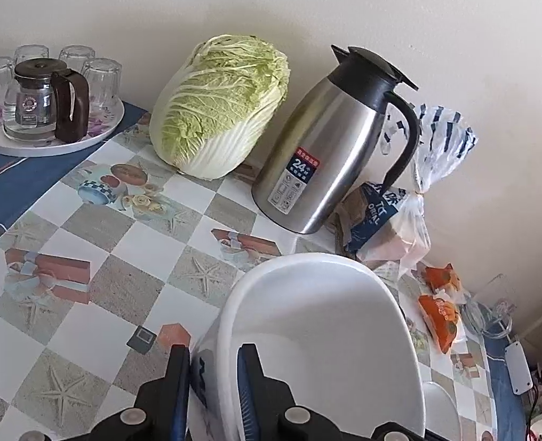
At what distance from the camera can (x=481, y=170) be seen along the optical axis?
52.9cm

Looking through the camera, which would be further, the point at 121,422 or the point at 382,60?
the point at 382,60

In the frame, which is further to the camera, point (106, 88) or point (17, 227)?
point (106, 88)

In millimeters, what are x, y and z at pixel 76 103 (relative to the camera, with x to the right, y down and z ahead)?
(-245, -165, 357)

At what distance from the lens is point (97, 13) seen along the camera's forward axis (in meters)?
0.454

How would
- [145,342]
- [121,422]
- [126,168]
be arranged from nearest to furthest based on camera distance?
[121,422]
[145,342]
[126,168]

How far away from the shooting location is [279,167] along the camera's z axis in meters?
0.457

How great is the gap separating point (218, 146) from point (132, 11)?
32.5cm

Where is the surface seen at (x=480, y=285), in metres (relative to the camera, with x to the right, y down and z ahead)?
(0.516, 0.129, 0.664)

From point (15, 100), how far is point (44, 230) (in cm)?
21.5

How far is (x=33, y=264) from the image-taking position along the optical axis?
0.257 metres

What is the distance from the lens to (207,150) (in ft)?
1.353

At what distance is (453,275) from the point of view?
0.581m

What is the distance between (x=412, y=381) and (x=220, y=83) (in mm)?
353

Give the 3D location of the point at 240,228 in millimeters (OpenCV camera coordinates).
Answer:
(-41, 10, 438)

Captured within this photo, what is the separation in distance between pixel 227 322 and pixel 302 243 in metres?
0.394

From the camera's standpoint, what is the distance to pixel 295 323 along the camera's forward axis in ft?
0.532

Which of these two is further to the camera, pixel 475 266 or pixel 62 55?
pixel 475 266

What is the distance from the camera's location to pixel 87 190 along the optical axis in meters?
0.357

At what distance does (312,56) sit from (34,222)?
46.1cm

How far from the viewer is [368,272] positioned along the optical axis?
0.149 m

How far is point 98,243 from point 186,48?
1.218ft

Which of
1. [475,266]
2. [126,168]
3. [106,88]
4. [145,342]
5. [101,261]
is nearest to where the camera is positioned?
[145,342]
